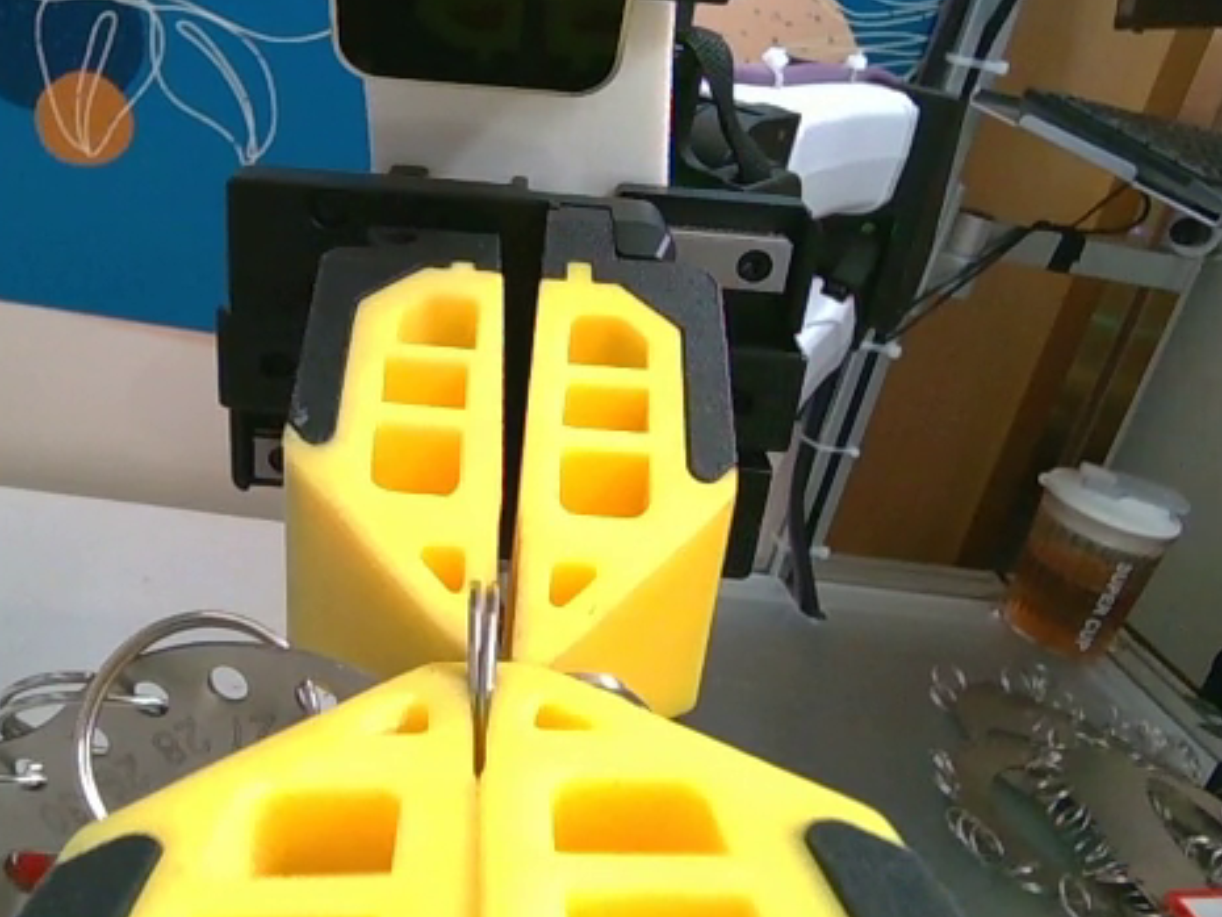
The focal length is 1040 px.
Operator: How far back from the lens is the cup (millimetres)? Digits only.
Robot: 745
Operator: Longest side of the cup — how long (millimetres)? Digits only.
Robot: 145
